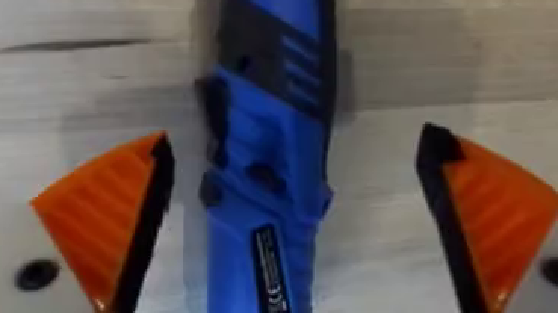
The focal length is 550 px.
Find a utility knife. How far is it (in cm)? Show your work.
Position in the image: (262, 127)
Opposite edges: (209, 131), (330, 134)
Apparent size = sqrt((330 - 209)^2 + (134 - 131)^2) = 121 px
Real size: about 4.8 cm
Depth = focal length * real size / apparent size = 550 * 4.8 / 121 = 21.8 cm
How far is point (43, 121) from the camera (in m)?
0.223
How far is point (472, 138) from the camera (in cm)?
29.0
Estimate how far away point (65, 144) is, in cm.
22.9
